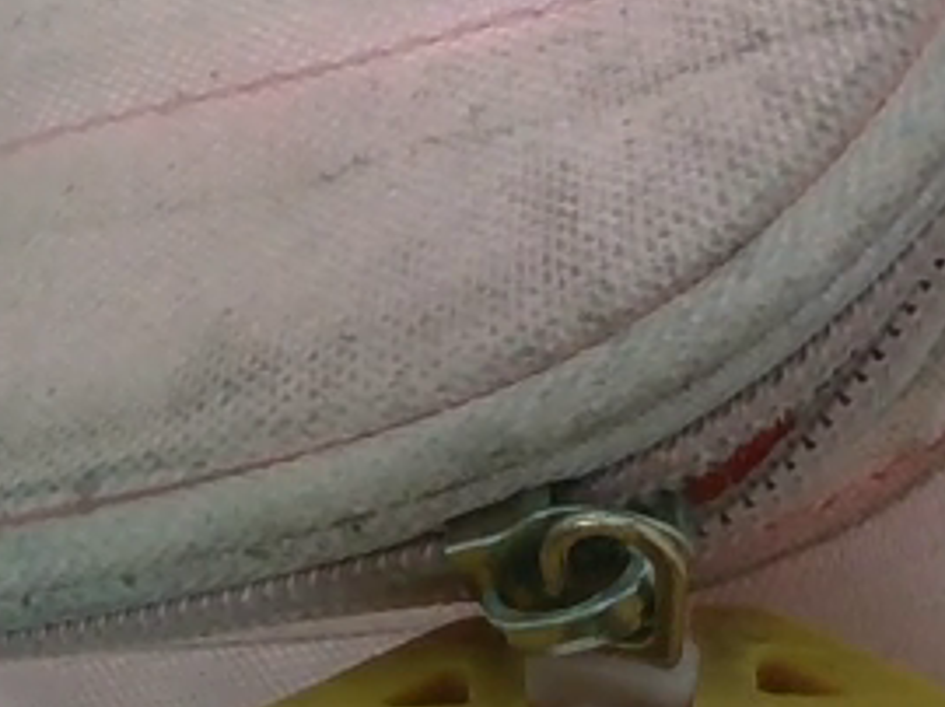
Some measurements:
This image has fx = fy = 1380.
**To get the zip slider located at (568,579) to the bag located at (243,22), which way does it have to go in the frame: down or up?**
up

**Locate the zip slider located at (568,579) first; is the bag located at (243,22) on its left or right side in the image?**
left

